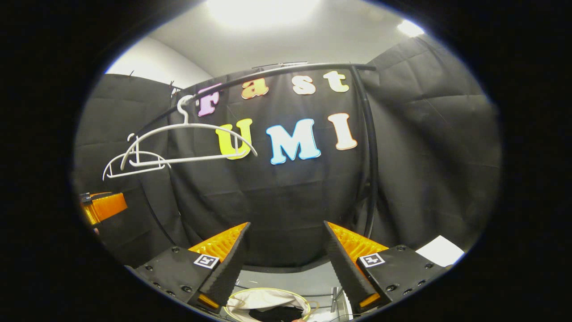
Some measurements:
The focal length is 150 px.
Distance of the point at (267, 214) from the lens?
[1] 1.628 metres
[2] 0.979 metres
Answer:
[2]
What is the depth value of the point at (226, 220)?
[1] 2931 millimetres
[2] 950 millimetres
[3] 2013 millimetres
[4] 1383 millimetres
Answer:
[2]
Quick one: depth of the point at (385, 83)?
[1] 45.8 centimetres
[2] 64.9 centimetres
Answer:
[2]
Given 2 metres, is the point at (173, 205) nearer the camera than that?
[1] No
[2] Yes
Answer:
[2]
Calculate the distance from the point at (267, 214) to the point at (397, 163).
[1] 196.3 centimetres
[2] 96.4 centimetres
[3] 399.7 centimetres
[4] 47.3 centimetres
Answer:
[2]
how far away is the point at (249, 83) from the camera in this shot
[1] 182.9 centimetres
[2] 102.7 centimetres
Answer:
[2]
